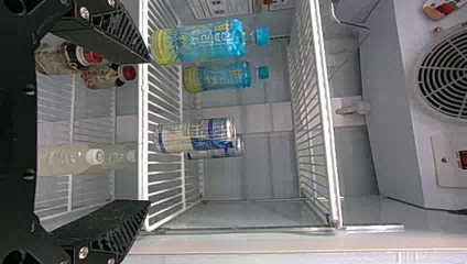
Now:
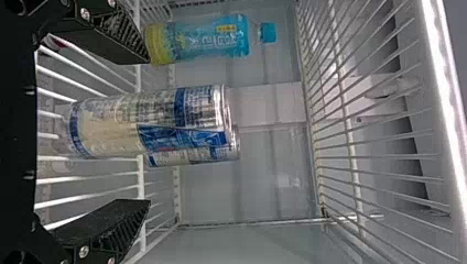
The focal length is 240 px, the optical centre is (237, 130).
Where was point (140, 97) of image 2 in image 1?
[191, 124]
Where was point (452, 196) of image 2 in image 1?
[326, 171]
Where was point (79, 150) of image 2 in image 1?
[162, 148]
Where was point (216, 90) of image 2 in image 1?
[227, 121]
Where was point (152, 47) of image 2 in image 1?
[188, 82]
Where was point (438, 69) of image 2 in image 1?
[324, 116]
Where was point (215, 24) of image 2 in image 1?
[228, 69]
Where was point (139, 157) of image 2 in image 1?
[182, 153]
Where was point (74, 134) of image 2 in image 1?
[160, 141]
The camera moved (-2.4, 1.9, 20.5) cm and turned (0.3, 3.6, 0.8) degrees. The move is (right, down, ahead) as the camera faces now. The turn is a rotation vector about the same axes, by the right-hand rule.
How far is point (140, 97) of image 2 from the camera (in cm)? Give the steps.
Same point in image 1: (191, 124)
Lens distortion: small
Corrected for the turn = (191, 124) rotated by (-0.3, -3.6, -0.8) degrees = (175, 126)
Shift in x = 175 - 140 = 35 px
Pixels from centre = 175 - 237 = -62 px
Depth = (focal length * move right - pixels from centre * move ahead) / shift = (240 * (-2.4) - (-62) * 20.5) / 35 = (-576 - (-1271)) / 35 = 695 / 35 = 19.9 cm
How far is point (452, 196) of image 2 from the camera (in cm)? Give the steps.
Same point in image 1: (326, 171)
Lens distortion: small
Corrected for the turn = (326, 171) rotated by (-0.3, -3.6, -0.8) degrees = (310, 170)
Shift in x = 310 - 452 = -142 px
Pixels from centre = 310 - 237 = 73 px
Depth = (focal length * move right - pixels from centre * move ahead) / shift = (240 * (-2.4) - 73 * 20.5) / (-142) = (-576 - 1496.5) / (-142) = -2072.5 / (-142) = 14.6 cm
